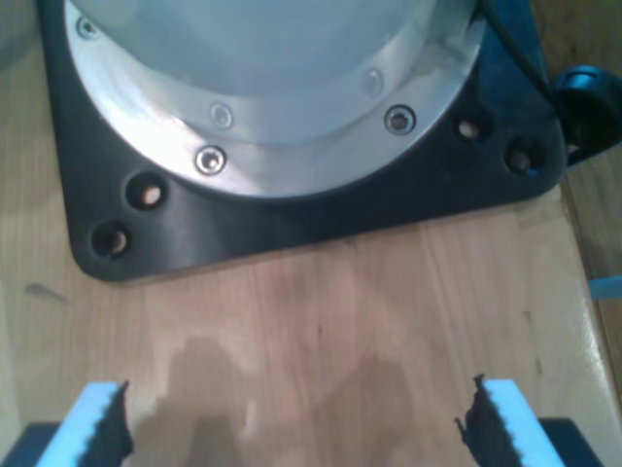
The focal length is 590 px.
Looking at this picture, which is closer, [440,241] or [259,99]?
[259,99]

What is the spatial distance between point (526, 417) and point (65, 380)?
0.13 meters

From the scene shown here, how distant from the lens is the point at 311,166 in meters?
0.15

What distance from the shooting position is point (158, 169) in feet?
0.54

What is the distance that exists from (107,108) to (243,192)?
0.04 meters

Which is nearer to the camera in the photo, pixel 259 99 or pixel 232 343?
pixel 259 99

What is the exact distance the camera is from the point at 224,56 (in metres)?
0.09

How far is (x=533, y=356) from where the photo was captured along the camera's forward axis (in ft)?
0.55

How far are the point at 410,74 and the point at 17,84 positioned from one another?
0.432 feet

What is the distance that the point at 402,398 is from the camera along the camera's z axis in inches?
6.66

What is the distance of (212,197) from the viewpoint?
166mm

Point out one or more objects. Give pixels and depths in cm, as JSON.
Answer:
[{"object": "black base plate", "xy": [292, 229], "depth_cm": 17.3}, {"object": "round metal flange", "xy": [272, 88], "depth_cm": 10.4}]

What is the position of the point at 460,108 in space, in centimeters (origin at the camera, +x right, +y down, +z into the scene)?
(4.0, -3.5, 15.9)

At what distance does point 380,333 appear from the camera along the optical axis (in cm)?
17.2

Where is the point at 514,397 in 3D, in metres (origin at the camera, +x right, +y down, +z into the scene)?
(0.040, 0.031, 0.117)

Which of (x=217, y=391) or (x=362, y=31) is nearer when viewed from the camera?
(x=362, y=31)

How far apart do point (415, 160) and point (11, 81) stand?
129mm

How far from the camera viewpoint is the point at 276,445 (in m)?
0.17
